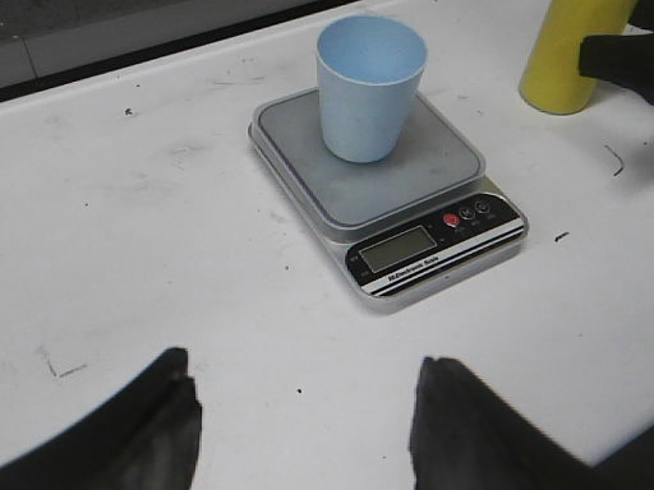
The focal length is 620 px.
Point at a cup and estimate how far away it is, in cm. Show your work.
Position in the image: (372, 58)
Edge pixels: (372, 15), (372, 161)
Span in pixels = 161 − 15 = 146 px
Physical span ≈ 10.0 cm
Depth = focal length × physical span ÷ span in pixels = 620 × 10.0 ÷ 146 = 42.5 cm
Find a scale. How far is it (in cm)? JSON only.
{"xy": [411, 222], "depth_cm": 45.6}
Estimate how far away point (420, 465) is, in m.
0.118
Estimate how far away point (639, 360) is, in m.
0.421
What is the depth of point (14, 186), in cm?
48.7
